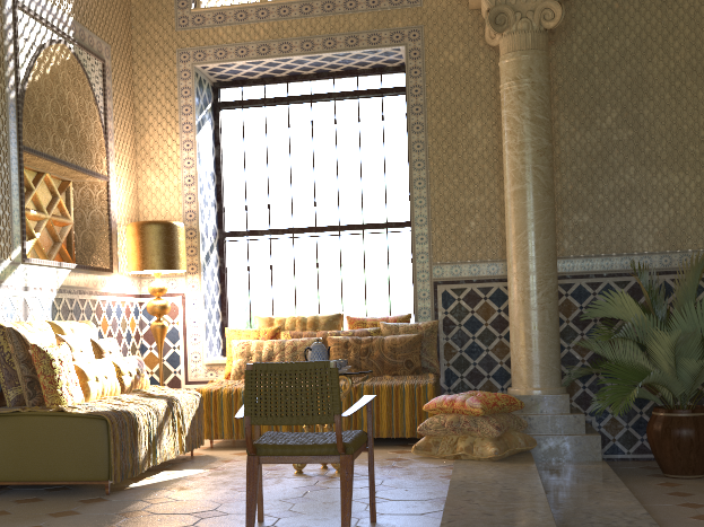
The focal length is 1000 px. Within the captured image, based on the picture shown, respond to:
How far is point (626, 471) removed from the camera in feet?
38.1

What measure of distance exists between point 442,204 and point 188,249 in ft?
11.2

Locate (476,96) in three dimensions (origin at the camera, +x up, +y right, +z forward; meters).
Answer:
(2.10, 1.55, 12.93)

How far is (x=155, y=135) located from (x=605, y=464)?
7110mm

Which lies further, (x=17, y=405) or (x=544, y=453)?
(x=544, y=453)

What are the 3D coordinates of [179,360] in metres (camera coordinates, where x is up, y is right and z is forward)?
(-1.30, -2.32, 13.25)

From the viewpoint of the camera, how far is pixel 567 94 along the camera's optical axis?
503 inches

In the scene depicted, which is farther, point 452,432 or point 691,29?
point 691,29

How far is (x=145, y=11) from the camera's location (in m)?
13.6

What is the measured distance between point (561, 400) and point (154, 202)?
5.88 meters

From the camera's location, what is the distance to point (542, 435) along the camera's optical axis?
11.4 meters

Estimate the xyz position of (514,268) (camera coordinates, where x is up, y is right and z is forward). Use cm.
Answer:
(-6, 190, 1191)

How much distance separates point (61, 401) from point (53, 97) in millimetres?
3762

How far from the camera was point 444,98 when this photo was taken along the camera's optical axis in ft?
42.6

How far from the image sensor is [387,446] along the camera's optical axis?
11565 mm

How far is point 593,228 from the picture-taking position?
12649mm

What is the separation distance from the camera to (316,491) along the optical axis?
8543 millimetres

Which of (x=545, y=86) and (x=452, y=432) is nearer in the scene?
(x=452, y=432)

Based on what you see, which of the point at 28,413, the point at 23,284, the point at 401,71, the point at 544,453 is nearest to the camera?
the point at 28,413

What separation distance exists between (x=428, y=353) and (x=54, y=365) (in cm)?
499

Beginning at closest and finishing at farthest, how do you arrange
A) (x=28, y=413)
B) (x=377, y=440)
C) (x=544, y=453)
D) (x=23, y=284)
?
(x=28, y=413)
(x=23, y=284)
(x=544, y=453)
(x=377, y=440)

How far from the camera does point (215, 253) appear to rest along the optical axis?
14016 mm

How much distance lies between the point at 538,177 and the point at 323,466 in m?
4.34
